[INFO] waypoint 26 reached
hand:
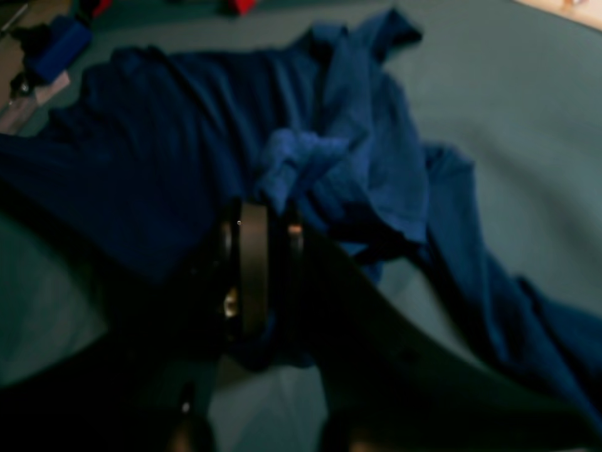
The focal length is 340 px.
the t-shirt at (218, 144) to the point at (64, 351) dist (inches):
10.0
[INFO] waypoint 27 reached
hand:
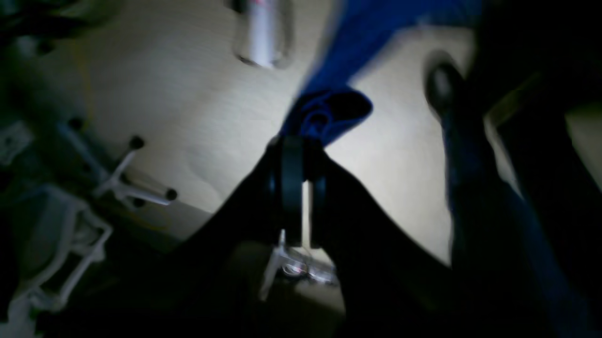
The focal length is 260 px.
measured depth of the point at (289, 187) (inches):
3.6
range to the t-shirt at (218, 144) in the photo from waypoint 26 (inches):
13.9
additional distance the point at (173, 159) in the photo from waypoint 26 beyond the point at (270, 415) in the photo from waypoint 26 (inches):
4.7
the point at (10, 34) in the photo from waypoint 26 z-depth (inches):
28.0
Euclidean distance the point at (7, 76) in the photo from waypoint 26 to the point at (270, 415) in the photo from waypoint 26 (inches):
32.0
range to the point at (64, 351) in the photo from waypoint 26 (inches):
12.3
